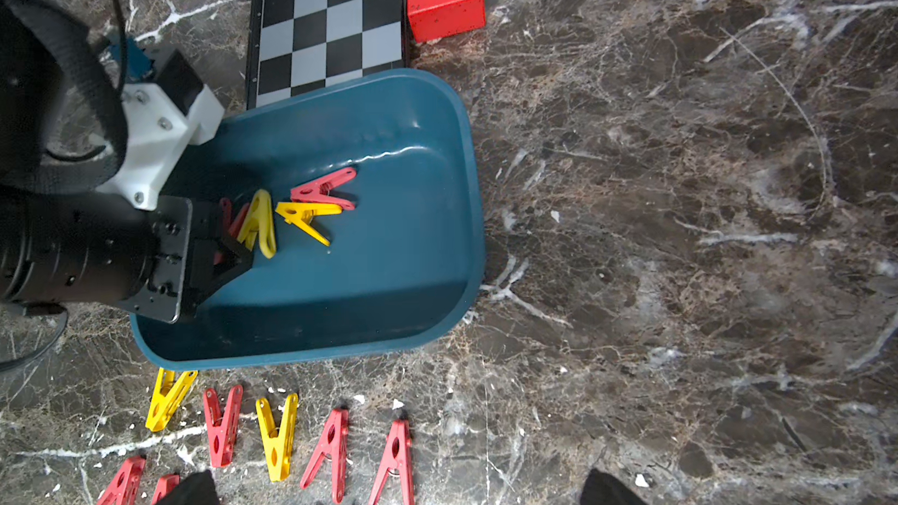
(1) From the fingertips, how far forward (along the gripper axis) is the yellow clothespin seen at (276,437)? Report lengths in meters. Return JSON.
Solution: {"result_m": 0.128}
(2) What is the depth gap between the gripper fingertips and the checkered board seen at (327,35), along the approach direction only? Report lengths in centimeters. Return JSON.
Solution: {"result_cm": 29.5}
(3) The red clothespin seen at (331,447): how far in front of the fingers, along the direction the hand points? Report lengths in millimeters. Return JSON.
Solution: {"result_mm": 117}
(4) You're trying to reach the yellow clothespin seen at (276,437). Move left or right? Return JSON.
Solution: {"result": "left"}
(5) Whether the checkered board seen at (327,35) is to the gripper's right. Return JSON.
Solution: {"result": false}
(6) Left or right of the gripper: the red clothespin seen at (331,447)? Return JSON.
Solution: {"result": "left"}
